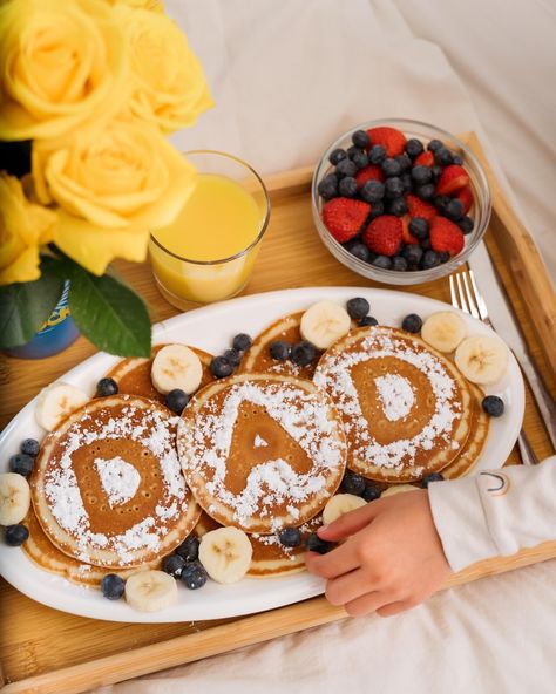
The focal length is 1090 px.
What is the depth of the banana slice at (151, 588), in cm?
65.5
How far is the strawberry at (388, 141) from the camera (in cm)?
78.1
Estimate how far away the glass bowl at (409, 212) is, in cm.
77.7
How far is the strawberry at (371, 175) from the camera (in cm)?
77.1
